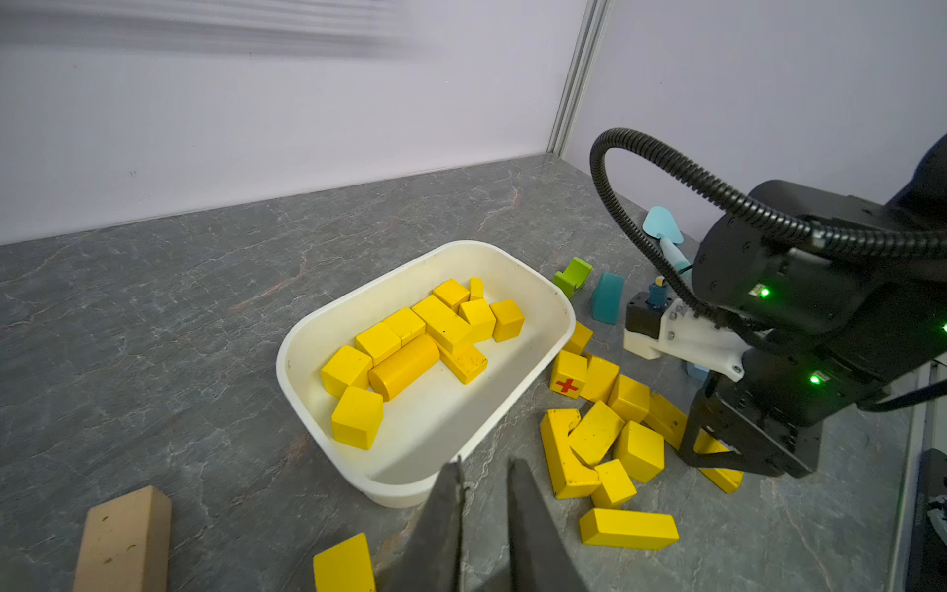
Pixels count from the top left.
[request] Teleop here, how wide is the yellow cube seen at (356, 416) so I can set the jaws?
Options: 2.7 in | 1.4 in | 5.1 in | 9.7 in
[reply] 1.4 in
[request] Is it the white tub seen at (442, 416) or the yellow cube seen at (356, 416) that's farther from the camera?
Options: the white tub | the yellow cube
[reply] the white tub
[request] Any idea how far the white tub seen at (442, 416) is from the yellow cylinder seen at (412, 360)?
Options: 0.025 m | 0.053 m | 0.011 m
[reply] 0.053 m
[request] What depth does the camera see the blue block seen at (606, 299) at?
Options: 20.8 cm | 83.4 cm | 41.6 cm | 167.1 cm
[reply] 41.6 cm
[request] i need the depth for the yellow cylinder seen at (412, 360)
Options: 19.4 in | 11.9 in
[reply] 11.9 in
